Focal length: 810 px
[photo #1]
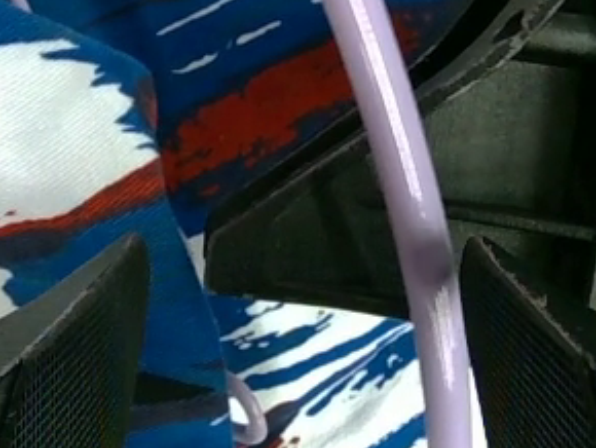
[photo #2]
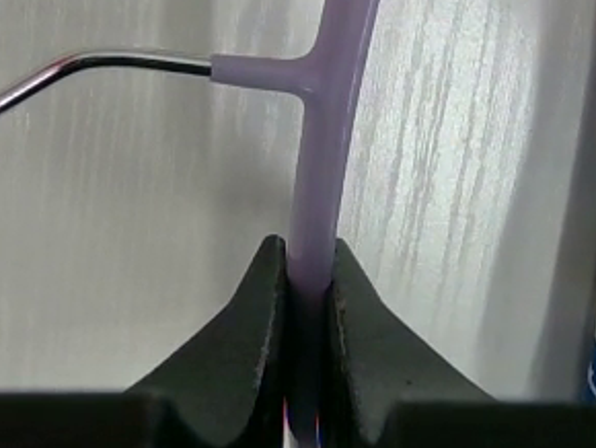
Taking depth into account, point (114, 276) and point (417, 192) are 6.2 cm apart.
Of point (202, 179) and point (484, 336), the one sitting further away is point (484, 336).
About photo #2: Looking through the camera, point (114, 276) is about 15.8 cm away.
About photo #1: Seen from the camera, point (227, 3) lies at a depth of 23.6 cm.
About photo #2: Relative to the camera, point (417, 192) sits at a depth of 16.4 cm.
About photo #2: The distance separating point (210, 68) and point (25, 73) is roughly 3.2 cm.
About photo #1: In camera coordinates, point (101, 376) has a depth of 12.2 cm.
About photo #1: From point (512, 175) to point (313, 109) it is 9.5 cm.
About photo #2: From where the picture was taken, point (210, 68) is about 14.5 cm away.
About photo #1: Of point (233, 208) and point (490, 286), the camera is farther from point (233, 208).
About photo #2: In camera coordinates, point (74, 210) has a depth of 15.2 cm.
